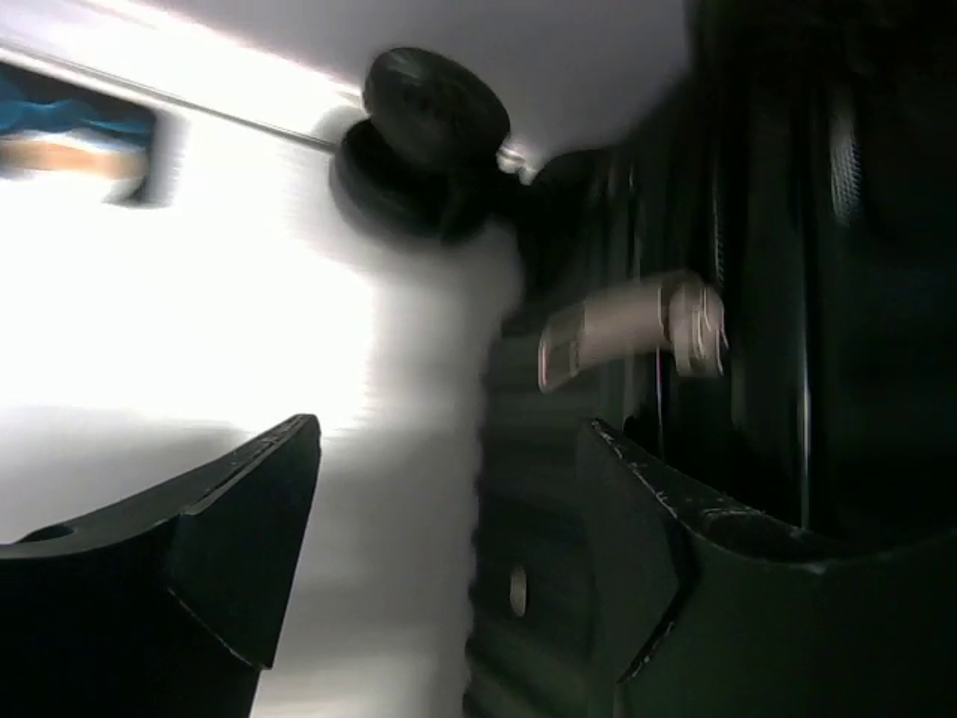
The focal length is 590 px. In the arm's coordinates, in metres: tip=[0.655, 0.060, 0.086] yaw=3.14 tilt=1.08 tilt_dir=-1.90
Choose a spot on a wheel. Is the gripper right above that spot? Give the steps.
Wheel: pixel (434, 111)
Going straight down, the gripper lands at: (362, 429)
Offset right in the picture ≈ 0.014 m
Offset up in the picture ≈ 0.106 m
Picture right, in the arm's axes = (cos(yaw), sin(yaw)) = (cos(3.14), sin(3.14)) = (-1.000, 0.002)
Picture up, in the arm's axes = (-sin(yaw), cos(yaw)) = (-0.002, -1.000)
Move = offset right × picture right + offset up × picture up = 0.014 × (-1.000, 0.002) + 0.106 × (-0.002, -1.000) = (-0.014, -0.106) m
New position = tip + move = (0.655, 0.060) + (-0.014, -0.106) = (0.641, -0.046) m
Length of the move = √((-0.014)² + (-0.106)²) = 0.107 m
Lined up (within 0.02 m)? 0.107 ≥ 0.02, so no
